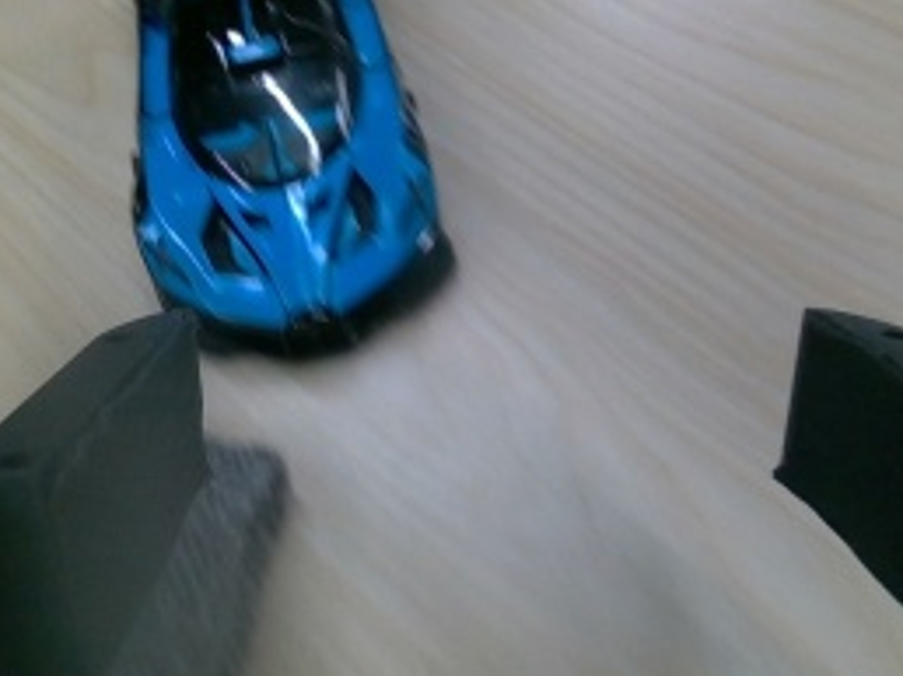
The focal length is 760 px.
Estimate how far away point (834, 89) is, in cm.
19.9
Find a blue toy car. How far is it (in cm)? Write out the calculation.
Location: (285, 190)
Edges: (138, 121), (410, 102)
Size in pixels = sqrt((410 - 138)^2 + (121 - 102)^2) = 273 px
Actual size: about 6.4 cm
Depth = focal length * actual size / size in pixels = 760 * 6.4 / 273 = 17.8 cm
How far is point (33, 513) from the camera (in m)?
0.06
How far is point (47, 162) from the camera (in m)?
0.21
